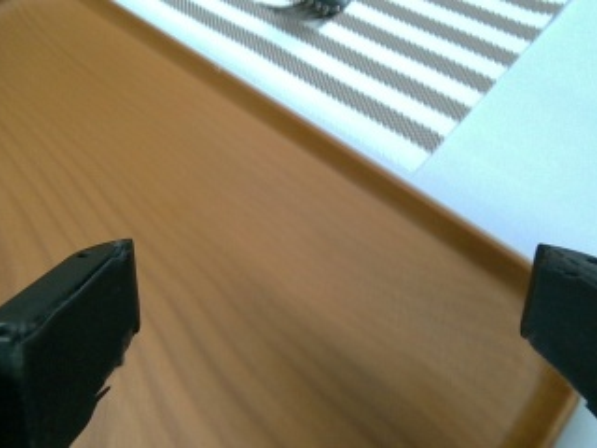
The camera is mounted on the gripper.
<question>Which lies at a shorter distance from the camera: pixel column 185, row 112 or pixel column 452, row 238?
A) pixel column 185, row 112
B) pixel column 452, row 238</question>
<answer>B)</answer>
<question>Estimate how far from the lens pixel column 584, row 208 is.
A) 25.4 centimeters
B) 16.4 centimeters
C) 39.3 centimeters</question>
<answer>B)</answer>
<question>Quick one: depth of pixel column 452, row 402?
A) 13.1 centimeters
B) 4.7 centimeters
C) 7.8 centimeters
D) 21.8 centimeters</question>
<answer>A)</answer>
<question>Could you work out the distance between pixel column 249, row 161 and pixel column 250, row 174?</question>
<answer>0.7 centimeters</answer>
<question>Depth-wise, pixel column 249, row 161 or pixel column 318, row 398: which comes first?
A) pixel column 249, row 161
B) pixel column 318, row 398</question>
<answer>B)</answer>
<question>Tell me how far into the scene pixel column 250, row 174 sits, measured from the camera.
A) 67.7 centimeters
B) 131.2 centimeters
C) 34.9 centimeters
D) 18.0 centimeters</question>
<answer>D)</answer>
